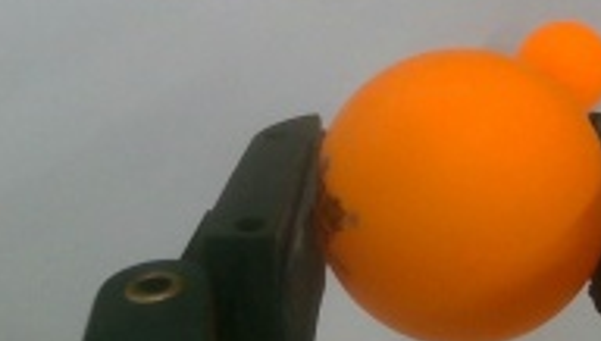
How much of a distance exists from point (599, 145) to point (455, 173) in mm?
21

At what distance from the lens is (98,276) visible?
0.22m

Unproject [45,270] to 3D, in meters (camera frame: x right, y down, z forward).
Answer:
(-0.075, 0.029, 0.216)

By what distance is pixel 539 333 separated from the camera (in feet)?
0.75

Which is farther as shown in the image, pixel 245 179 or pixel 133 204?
pixel 133 204

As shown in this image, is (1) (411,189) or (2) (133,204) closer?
(1) (411,189)

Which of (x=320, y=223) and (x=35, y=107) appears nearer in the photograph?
(x=320, y=223)

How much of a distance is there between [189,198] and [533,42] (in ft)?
0.48

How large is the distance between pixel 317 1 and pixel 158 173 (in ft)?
0.36

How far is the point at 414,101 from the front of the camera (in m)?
0.07

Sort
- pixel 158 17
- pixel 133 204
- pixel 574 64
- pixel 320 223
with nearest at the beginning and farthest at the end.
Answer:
pixel 320 223 → pixel 133 204 → pixel 574 64 → pixel 158 17

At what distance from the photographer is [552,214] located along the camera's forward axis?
2.73 inches

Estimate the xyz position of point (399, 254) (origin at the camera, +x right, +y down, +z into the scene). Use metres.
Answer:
(0.011, 0.009, 0.072)

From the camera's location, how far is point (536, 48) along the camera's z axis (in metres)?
0.26

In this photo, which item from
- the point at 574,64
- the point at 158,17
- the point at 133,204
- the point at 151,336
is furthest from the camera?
the point at 158,17

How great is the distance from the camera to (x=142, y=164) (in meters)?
0.24

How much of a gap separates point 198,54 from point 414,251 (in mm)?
213

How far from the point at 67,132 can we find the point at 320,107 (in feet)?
0.30

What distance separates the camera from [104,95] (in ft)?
0.83

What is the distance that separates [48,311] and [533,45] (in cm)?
19.6

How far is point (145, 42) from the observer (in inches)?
10.59

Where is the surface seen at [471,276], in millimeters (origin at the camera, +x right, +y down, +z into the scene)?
(18, 11, 70)

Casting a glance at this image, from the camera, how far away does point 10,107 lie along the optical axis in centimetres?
24.4
